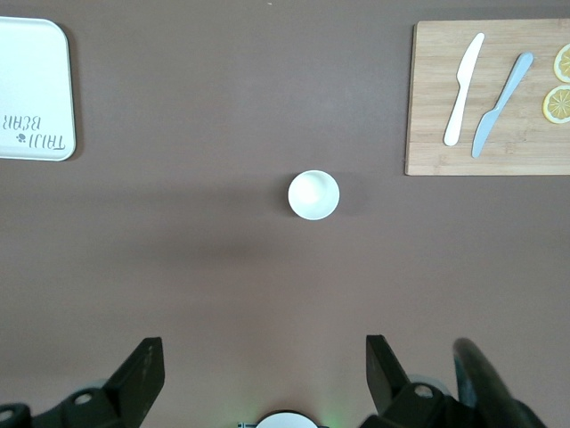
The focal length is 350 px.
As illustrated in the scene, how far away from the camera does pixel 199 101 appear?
1.872 ft

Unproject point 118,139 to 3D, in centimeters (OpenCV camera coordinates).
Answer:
(-28.7, -13.0, 58.5)

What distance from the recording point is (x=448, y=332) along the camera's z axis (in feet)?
2.150

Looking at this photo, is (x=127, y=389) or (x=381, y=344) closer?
(x=127, y=389)

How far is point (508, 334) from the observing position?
2.149 feet

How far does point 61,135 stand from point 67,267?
0.240 meters

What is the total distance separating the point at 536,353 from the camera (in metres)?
0.663

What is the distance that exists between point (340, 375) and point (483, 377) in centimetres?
60.4

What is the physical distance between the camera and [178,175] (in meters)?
0.597

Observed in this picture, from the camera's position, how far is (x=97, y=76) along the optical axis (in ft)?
1.849

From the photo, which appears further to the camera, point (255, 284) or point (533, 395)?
point (533, 395)

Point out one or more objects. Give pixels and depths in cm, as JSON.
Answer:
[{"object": "tray", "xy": [31, 88], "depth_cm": 56.6}, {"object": "cutting board", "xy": [436, 98], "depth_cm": 55.5}, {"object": "board-side cup", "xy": [313, 195], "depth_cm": 58.1}]

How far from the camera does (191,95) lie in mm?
569

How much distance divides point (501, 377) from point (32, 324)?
0.925 meters

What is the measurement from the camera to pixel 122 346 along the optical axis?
670 millimetres

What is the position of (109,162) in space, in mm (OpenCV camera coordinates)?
(-308, -91, 593)

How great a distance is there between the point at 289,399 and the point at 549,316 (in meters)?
0.526
